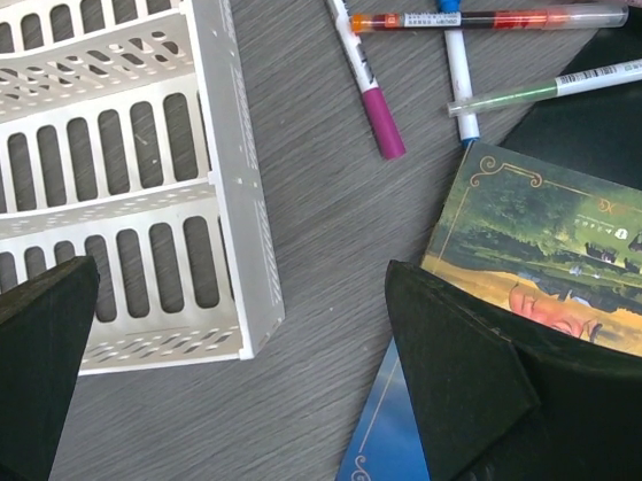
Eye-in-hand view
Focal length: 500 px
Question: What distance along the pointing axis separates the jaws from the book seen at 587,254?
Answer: Roughly 58 mm.

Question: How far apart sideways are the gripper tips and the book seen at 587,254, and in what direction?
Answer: Estimate: 174 mm to the right.

